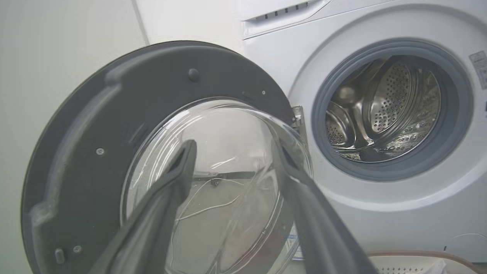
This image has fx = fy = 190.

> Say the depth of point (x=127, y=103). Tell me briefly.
0.214 m or so.
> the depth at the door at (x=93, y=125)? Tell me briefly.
Roughly 0.195 m.
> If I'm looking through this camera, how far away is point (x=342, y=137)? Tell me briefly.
About 0.841 m.
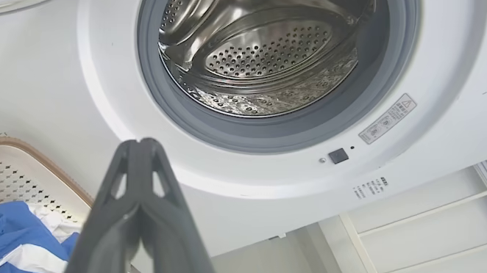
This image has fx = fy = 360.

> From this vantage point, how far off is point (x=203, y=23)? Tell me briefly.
About 0.844 m.
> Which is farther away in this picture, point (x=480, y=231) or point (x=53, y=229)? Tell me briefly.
Point (x=480, y=231) is the farther one.
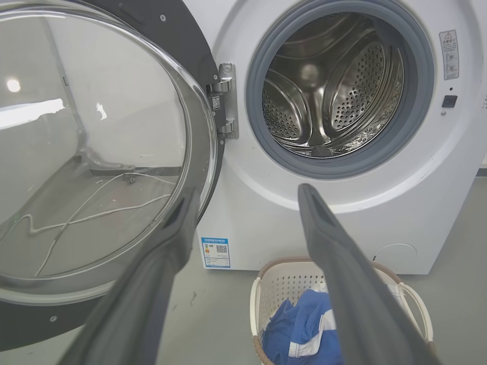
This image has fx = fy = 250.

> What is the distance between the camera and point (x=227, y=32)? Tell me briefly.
That's 0.417 m.
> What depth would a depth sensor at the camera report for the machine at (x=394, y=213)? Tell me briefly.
Depth: 0.539 m.
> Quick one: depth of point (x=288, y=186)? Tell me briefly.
Roughly 0.555 m from the viewpoint.
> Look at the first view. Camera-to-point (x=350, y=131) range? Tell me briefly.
Somewhere near 0.826 m.
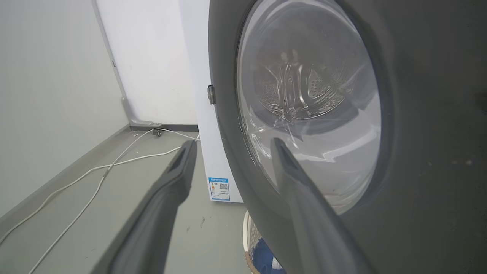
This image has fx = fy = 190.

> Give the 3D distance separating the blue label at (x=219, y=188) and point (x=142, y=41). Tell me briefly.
Around 0.893 m, point to point.
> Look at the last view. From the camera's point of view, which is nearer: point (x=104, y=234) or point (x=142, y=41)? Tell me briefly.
The closer one is point (x=104, y=234).
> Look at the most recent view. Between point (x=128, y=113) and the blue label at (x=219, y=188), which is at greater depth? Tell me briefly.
point (x=128, y=113)
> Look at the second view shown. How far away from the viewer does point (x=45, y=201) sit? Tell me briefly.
The camera is 0.522 m from point (x=45, y=201).
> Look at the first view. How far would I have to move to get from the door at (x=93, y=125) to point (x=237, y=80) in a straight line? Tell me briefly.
They're about 0.204 m apart.
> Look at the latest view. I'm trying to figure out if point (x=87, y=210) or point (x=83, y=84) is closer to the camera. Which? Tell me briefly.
Point (x=87, y=210) is closest.
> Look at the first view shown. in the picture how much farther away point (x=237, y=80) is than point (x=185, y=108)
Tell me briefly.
by 0.055 m
